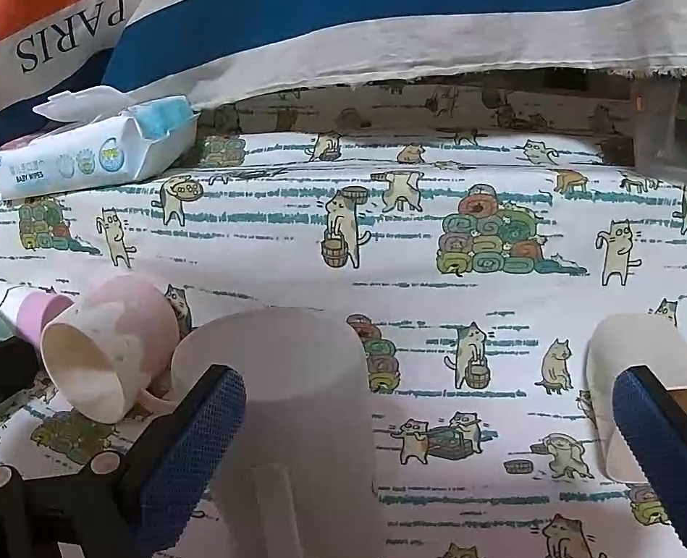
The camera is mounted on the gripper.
Roughly how far is the frosted white cup at pixel x=293, y=446 from the cream paper cup at pixel x=647, y=344 in the actual scene?
(A) 21.0 cm
(B) 12.0 cm
(C) 6.8 cm
(D) 36.8 cm
A
Which is the closer of the two, the frosted white cup at pixel x=293, y=446 or the cream paper cup at pixel x=647, y=344?
(A) the frosted white cup
(B) the cream paper cup
A
For this image, determine the depth of the surface at x=195, y=233.
(A) 13.2 cm
(B) 32.1 cm
(C) 20.6 cm
B
Range to the surface at x=473, y=80?
(A) 69.6 cm
(B) 39.7 cm
B
